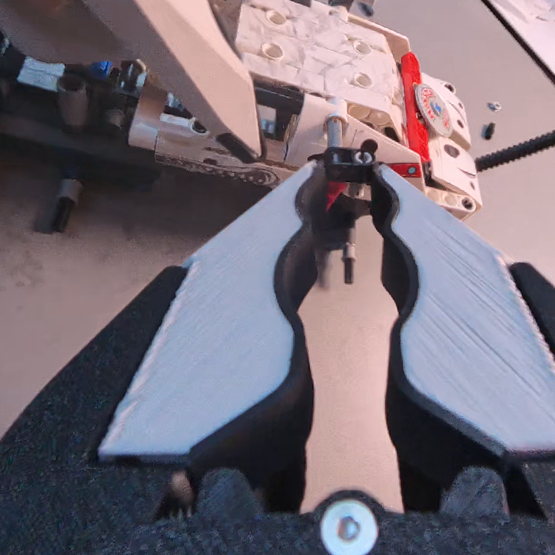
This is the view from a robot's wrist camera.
Operator: Judging from the image, how far is point (218, 353) from point (324, 115) in metres? Reply in plain English.
Robot: In the real scene, point (218, 353) and point (324, 115) are separated by 0.096 m, point to point.
Operator: Note to self: check how much farther point (49, 95) is from the camera than point (291, 361). Use metres. Reply in plain English.
Robot: Taking point (291, 361) as the reference, point (49, 95) is farther away by 0.110 m.
Operator: Camera distance of point (218, 353) in metres? Reply in plain English.
Robot: The camera's distance to point (218, 353) comes out to 0.081 m.
Operator: Find the depth of point (324, 115). Use metres. Reply in plain English.
Robot: Point (324, 115) lies at roughly 0.149 m from the camera.
Operator: What is the distance between the camera and point (509, 203) in metres? Reply in plain English.
Robot: In camera coordinates, point (509, 203) has a depth of 0.304 m.
Operator: what depth is point (115, 340) at
Use metres. Reply in plain English.
Robot: Point (115, 340) appears at a camera distance of 0.086 m.
Operator: Can you measure point (509, 203) to point (49, 95) in metres? Reply in plain English.
Robot: As the crow flies, point (509, 203) to point (49, 95) is 0.267 m.
